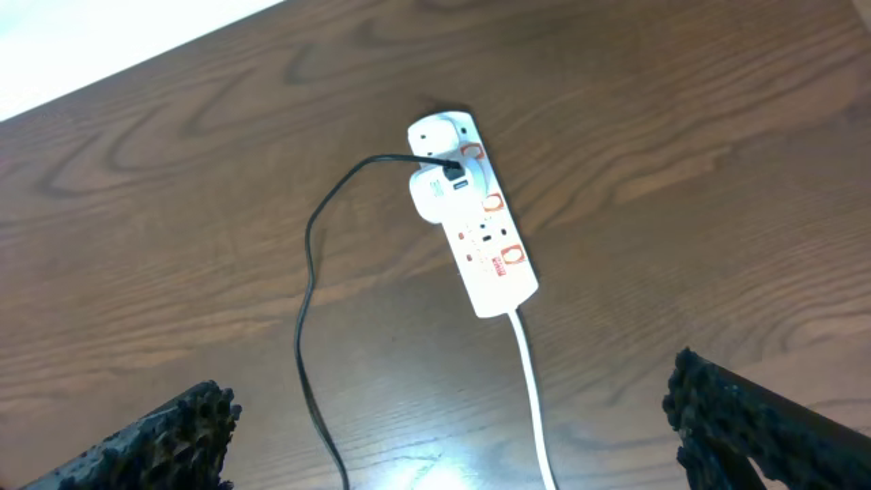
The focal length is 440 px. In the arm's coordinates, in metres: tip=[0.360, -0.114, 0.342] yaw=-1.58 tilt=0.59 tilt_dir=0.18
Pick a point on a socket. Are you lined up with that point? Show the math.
Socket: at (479, 232)
Going straight down, the gripper lands at: (478, 330)
Error right in the image ~ 0.004 m
Error up in the image ~ 0.094 m
Image right, in the arm's axes = (cos(yaw), sin(yaw)) = (cos(-1.58), sin(-1.58)) = (-0.009, -1.000)
Image up, in the arm's axes = (-sin(yaw), cos(yaw)) = (1.000, -0.009)
Move = error right * image right + error up * image up = 0.004 * (-0.009, -1.000) + 0.094 * (1.000, -0.009) = (0.094, -0.005) m
New position = tip + move = (0.360, -0.114) + (0.094, -0.005) = (0.454, -0.119) m
Length of the move = sqrt(0.094**2 + (-0.005)**2) = 0.094 m
Lined up (within 0.02 m)? 0.094 >= 0.02, so no
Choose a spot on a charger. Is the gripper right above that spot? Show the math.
Charger: at (430, 195)
Going straight down, the gripper lands at: (478, 330)
Error right in the image ~ -0.039 m
Error up in the image ~ 0.124 m
Image right, in the arm's axes = (cos(yaw), sin(yaw)) = (cos(-1.58), sin(-1.58)) = (-0.009, -1.000)
Image up, in the arm's axes = (-sin(yaw), cos(yaw)) = (1.000, -0.009)
Move = error right * image right + error up * image up = -0.039 * (-0.009, -1.000) + 0.124 * (1.000, -0.009) = (0.124, 0.038) m
New position = tip + move = (0.360, -0.114) + (0.124, 0.038) = (0.484, -0.076) m
Length of the move = sqrt(0.124**2 + 0.038**2) = 0.130 m
Lined up (within 0.02 m)? 0.130 >= 0.02, so no
